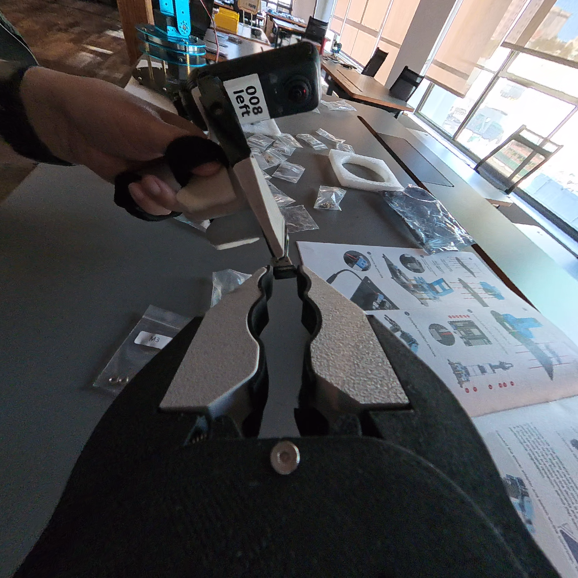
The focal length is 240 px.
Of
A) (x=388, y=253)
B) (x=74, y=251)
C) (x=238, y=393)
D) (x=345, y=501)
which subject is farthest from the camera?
(x=388, y=253)

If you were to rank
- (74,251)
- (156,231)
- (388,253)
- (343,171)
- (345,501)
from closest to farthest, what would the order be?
(345,501) < (74,251) < (156,231) < (388,253) < (343,171)

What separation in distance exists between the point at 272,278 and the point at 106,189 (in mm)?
258

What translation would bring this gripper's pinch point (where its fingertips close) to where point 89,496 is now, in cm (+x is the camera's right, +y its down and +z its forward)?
(-3.8, 5.4, -10.5)

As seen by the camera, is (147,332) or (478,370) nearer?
(147,332)

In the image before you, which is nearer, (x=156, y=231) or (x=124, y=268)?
(x=124, y=268)

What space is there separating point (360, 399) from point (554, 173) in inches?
164.58

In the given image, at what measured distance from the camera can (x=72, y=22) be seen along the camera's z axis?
413.8cm

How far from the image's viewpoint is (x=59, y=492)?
12.2cm

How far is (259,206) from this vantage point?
0.15 metres

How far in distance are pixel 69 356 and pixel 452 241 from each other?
0.44 metres

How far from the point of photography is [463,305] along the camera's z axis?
27.9 centimetres

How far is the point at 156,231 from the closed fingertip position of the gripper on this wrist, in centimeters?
17.0

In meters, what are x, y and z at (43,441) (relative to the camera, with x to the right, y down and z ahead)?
(-0.134, 0.083, 0.132)

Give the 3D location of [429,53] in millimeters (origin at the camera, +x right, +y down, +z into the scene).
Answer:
(2257, -3789, 3905)

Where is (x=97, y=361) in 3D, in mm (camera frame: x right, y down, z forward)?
(-128, 49, 162)

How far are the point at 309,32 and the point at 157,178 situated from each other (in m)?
7.09

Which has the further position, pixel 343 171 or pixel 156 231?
pixel 343 171

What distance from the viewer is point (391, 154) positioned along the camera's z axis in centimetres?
60.0

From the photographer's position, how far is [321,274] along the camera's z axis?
0.26 meters

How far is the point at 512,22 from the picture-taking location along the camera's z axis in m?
2.99

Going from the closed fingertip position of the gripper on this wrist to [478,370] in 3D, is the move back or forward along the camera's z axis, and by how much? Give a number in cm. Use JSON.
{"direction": "forward", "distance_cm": 6.5}

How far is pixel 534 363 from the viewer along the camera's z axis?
0.24 m

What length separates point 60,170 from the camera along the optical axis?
10.73 inches

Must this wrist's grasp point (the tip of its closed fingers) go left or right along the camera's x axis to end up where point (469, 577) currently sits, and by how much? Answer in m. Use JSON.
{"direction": "right", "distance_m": 0.029}

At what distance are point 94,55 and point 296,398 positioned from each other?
5.40 meters

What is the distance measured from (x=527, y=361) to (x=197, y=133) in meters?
0.36
